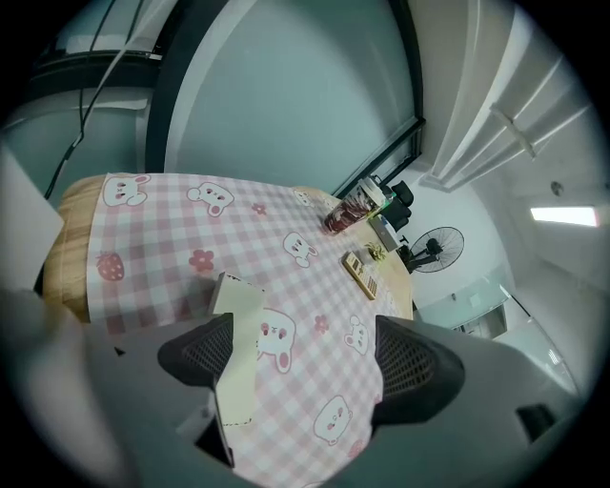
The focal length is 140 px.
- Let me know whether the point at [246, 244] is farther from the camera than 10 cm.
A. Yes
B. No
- A. Yes
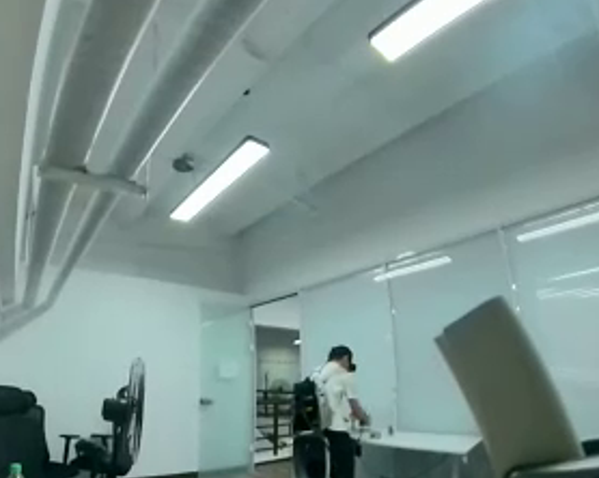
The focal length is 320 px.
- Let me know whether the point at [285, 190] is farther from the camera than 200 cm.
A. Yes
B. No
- A. Yes
